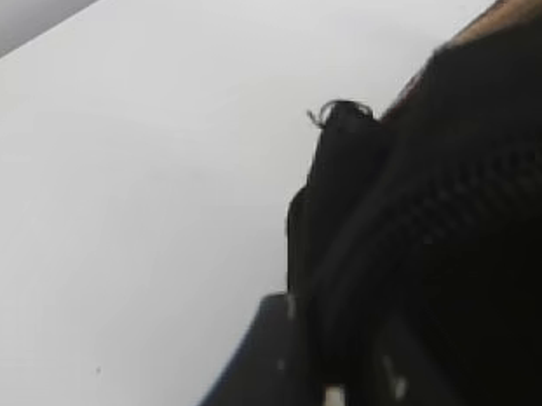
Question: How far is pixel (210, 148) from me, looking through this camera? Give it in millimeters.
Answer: 379 millimeters.

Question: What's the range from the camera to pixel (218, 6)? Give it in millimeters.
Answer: 443 millimeters.

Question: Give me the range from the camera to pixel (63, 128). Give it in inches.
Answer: 15.4 inches.

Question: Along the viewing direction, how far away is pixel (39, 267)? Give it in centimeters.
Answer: 34.4 centimeters.

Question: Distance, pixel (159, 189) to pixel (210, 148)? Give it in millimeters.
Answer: 30 millimeters.

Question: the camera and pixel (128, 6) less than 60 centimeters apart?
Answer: Yes.

